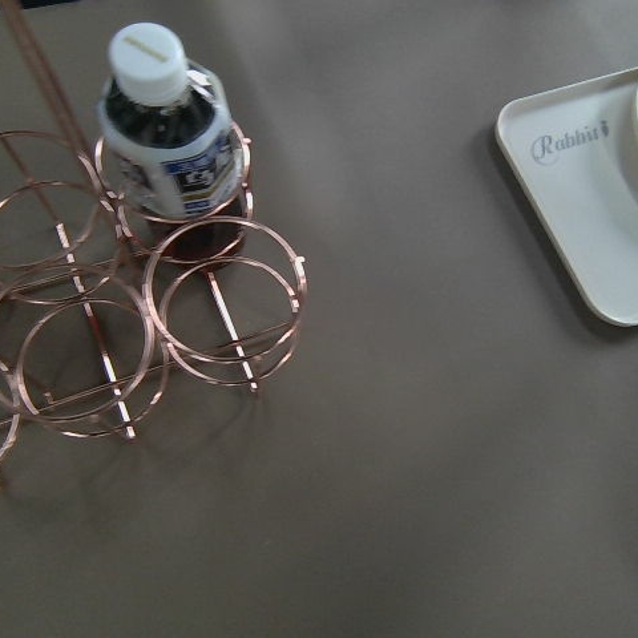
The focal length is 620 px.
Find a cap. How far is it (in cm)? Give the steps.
Position in the image: (148, 60)
Edges: (114, 74), (183, 54)
Span in the image = √((183 - 114)² + (74 - 54)²) = 72 px
Real span ≈ 3.5 cm
Distance = focal length · real span / span in the image = 620 · 3.5 / 72 = 30.1 cm
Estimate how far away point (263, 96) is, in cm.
52.3
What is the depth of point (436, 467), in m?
0.444
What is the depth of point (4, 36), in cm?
49.9
